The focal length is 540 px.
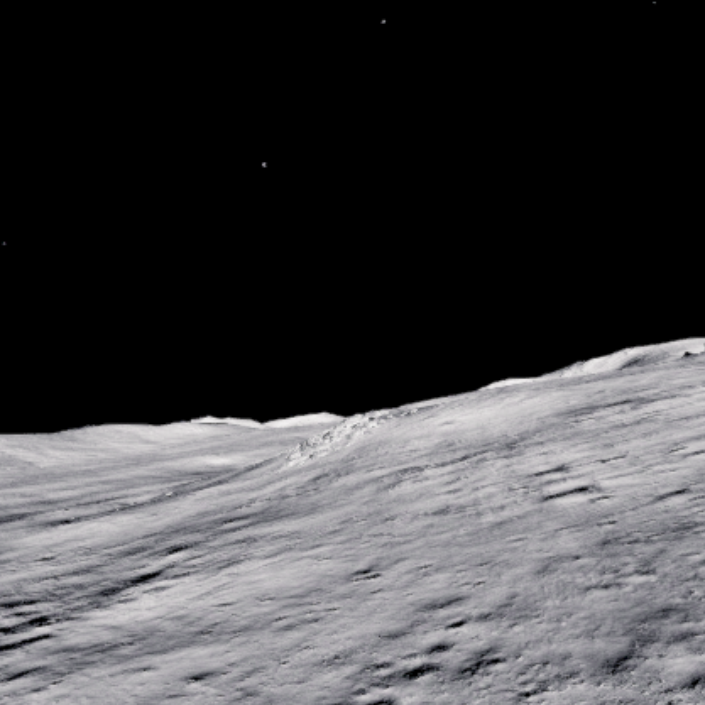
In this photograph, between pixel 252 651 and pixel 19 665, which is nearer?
pixel 252 651

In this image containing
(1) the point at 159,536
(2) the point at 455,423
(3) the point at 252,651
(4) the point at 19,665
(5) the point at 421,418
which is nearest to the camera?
(3) the point at 252,651

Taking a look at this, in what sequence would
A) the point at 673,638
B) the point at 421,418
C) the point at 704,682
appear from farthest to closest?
the point at 421,418, the point at 673,638, the point at 704,682

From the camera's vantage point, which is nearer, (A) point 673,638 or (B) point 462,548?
(A) point 673,638

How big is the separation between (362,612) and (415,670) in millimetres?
2998

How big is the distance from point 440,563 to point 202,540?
13.3 meters

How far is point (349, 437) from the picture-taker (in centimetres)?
4128

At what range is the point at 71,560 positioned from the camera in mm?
25306

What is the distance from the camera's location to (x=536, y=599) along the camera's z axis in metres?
11.2

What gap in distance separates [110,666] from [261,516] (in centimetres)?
1359

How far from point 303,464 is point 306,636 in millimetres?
26681

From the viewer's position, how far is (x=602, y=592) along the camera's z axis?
10.9 m

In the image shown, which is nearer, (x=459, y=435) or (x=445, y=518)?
(x=445, y=518)

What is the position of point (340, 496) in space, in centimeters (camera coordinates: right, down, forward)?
(-67, 709, 2547)

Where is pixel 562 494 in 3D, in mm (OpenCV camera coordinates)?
(6590, 4709, 17741)

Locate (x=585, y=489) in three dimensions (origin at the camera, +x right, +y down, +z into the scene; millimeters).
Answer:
(7275, 4511, 17678)

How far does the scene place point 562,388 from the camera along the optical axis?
39299 mm

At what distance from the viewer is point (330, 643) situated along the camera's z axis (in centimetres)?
1118

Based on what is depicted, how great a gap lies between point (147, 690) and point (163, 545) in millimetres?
14580

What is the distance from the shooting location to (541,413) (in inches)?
1298

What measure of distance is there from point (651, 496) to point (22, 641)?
18942mm

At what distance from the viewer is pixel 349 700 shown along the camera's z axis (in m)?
8.89

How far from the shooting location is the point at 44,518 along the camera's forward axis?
43551 millimetres
